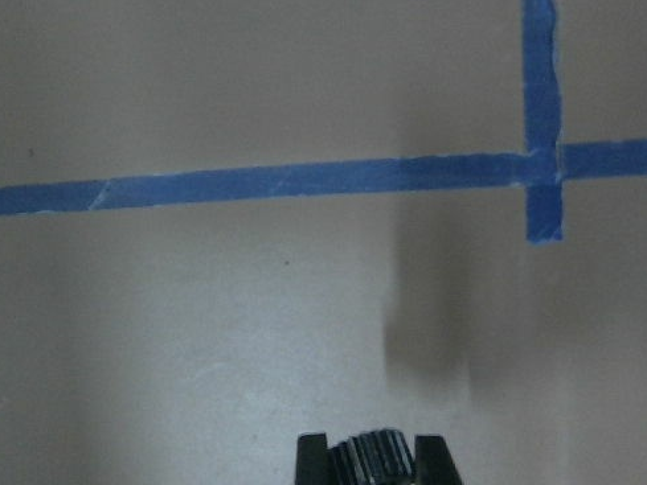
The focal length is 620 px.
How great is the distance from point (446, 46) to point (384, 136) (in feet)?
0.100

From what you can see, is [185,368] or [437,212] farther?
[185,368]

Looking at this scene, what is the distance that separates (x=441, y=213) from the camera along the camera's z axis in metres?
0.182

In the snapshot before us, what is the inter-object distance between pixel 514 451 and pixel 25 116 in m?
0.192

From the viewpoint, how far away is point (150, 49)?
196mm

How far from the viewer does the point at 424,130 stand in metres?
0.180

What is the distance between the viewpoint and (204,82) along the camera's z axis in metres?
0.193

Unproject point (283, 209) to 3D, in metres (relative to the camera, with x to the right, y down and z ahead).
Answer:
(-0.012, -0.010, 0.192)

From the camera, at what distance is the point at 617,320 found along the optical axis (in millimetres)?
174

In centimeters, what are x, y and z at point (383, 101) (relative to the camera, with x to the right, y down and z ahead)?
(1.8, -4.2, 18.2)

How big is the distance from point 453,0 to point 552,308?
9.2 cm

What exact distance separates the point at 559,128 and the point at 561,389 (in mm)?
75

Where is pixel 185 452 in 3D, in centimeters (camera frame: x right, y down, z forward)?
(-4.7, 7.2, 21.0)

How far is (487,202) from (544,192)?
0.62 inches

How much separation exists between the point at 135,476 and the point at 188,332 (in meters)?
0.058

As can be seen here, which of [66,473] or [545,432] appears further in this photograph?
[66,473]

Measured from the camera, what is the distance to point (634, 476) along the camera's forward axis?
0.178 m

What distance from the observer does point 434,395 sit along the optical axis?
7.42 inches

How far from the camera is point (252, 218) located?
195mm

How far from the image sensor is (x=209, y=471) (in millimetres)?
209
